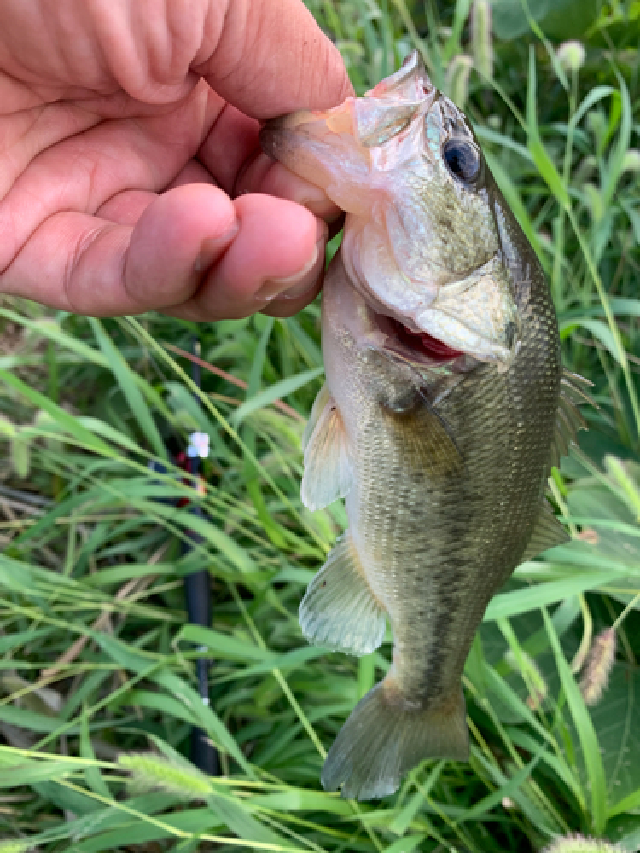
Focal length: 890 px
How wide is the fishing rod, for grasping purposes?
1.2 centimetres.
Tell me the distance from the camera to the fishing rod.
45.3 centimetres.
